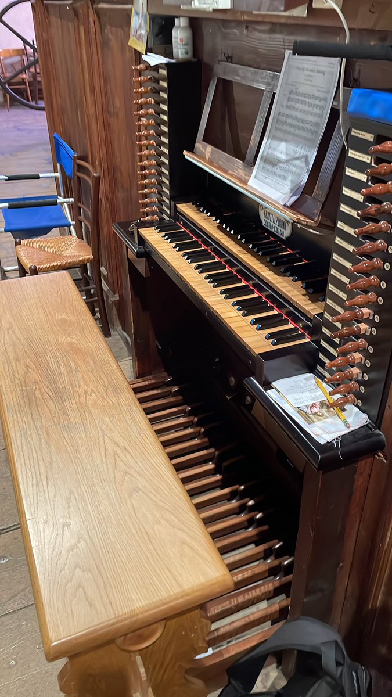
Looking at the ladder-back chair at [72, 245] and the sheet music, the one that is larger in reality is the ladder-back chair.
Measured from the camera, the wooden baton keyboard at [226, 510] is two hundred twenty-six centimetres away.
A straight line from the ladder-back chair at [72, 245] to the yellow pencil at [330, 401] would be one hundred ninety-six centimetres long.
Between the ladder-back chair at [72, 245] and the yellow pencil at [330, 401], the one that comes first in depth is the yellow pencil.
